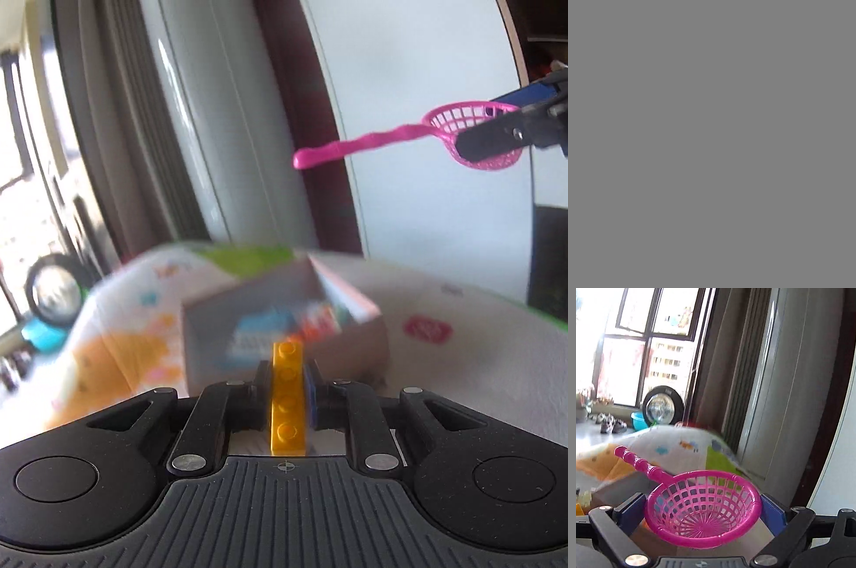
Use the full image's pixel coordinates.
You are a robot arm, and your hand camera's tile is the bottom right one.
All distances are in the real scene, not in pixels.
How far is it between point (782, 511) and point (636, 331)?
2.812 m

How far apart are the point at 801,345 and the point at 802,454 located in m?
0.466

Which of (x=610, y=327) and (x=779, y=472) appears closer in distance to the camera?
(x=779, y=472)

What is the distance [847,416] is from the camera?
1.930 feet

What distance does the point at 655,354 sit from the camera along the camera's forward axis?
269.6cm

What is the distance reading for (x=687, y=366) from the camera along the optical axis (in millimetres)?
2746

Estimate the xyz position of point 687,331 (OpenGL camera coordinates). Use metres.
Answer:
(-0.333, 1.212, -2.553)

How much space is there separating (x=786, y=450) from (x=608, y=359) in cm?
272.9

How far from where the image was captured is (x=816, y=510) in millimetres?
648

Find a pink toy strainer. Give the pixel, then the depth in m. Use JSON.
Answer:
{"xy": [701, 510], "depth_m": 0.135}

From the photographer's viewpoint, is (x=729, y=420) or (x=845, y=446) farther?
(x=729, y=420)

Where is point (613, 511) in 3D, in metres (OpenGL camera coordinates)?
(-0.049, -0.040, -0.091)

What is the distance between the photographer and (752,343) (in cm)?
100.3

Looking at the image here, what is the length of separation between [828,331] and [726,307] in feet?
1.756

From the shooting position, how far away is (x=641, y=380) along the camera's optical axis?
275.3 cm

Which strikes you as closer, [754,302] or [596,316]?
[754,302]

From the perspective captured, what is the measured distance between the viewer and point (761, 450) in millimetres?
896

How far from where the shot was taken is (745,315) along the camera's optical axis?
3.362 ft
